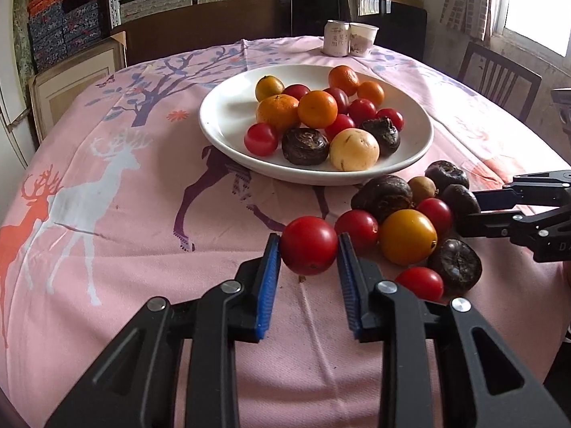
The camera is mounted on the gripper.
If both were identical tools, which would look smaller to this wrist camera, the paper cup or the dark fruit at 455,260?
A) the paper cup
B) the dark fruit

A

To crop the dark fruit at 455,260 out of this picture while leaving the orange at 316,107 in, which edge, left or right, should the crop come from?
A) left
B) right

B

If pixel rows were numbered from the bottom of the photo upward, which of the dark fruit at 455,260 or the paper cup would sit on a higher-numbered row?
A) the paper cup
B) the dark fruit

A

Is the dark fruit at 455,260 neither right of the centre nor in the exact middle of the photo?
A) no
B) yes

A

If a banner gradually covered the image from the bottom up, which of the dark fruit at 455,260 or the paper cup would be hidden first?
A) the dark fruit
B) the paper cup

A

